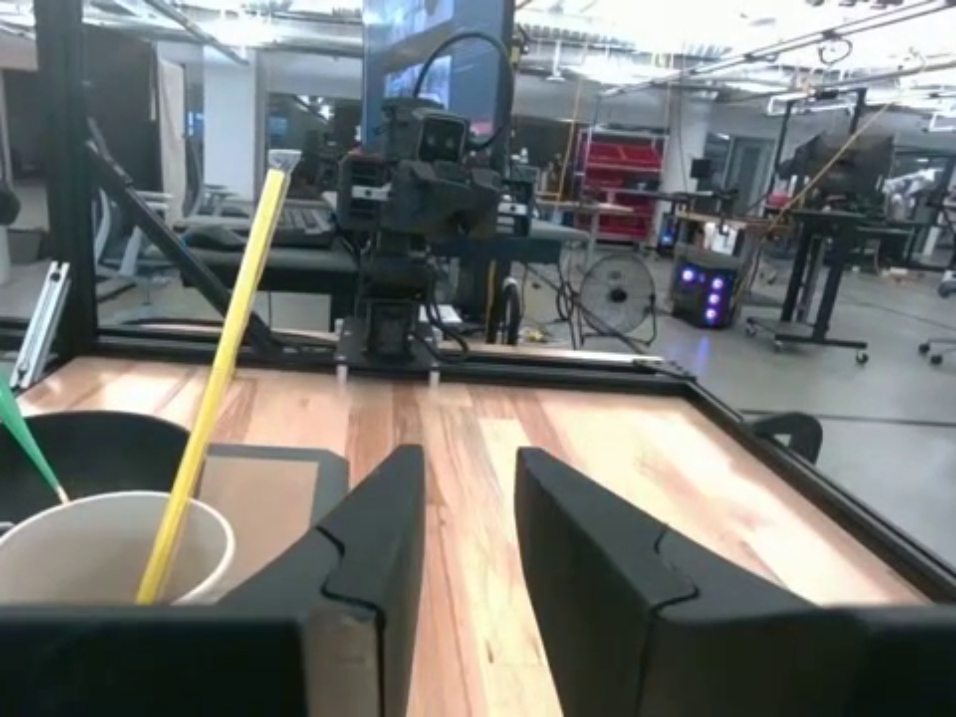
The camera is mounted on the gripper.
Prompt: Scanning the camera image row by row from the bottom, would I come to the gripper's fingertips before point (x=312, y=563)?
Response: No.

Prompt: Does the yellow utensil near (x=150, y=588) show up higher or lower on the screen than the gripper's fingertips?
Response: The yellow utensil near (x=150, y=588) is lower in the camera image.

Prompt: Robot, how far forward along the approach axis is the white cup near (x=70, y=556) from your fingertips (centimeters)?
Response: 11.3 cm.

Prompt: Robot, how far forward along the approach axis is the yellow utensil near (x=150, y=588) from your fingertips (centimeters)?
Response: 10.6 cm.

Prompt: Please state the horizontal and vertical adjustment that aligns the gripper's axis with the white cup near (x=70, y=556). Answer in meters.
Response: Move 0.144 m to the left and 0.103 m down.

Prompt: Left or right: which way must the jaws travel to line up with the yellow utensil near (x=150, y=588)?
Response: I'm going with left.

